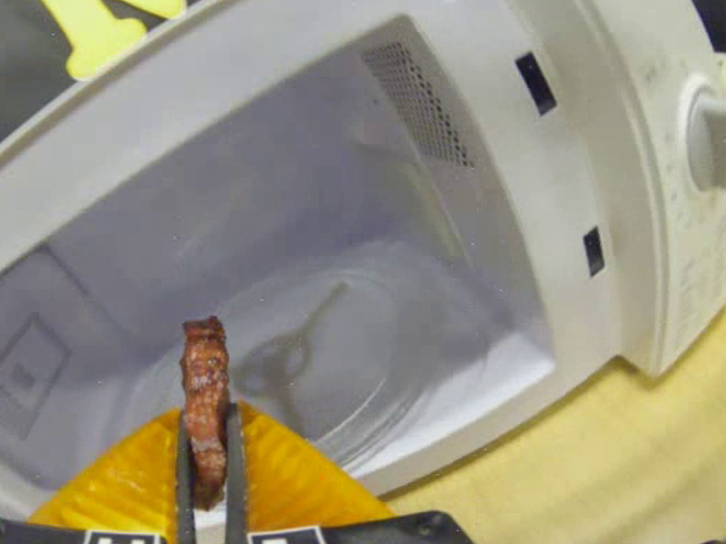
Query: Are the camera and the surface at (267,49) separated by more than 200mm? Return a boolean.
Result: False
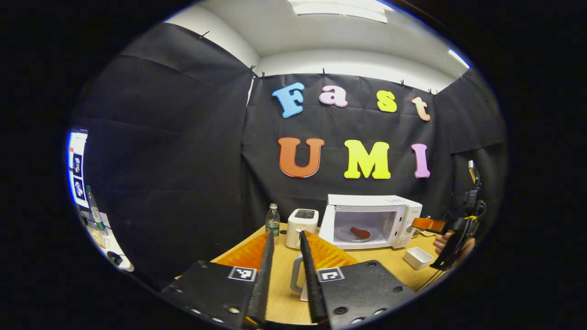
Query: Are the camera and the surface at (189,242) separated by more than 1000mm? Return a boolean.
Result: False
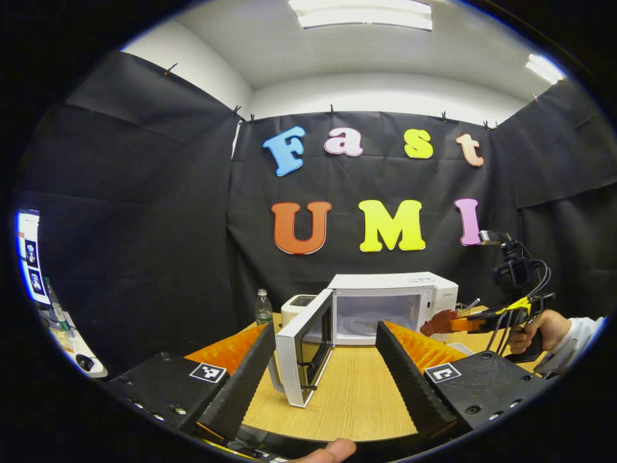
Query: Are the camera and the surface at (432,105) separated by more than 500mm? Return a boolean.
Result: True
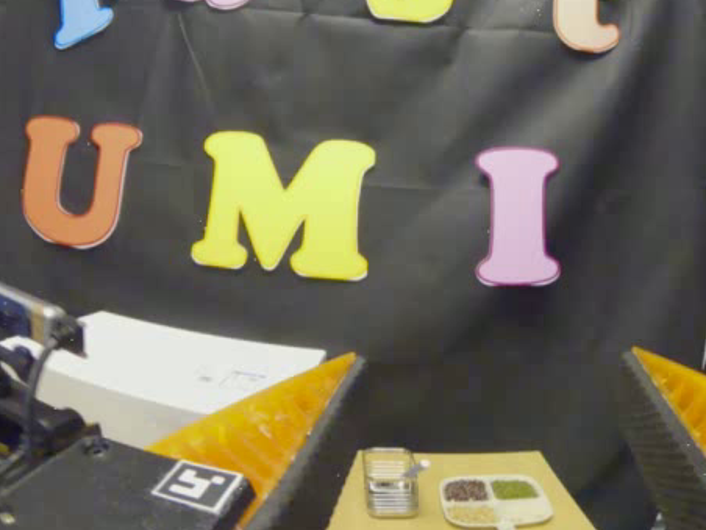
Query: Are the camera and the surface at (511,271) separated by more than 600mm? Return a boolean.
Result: True
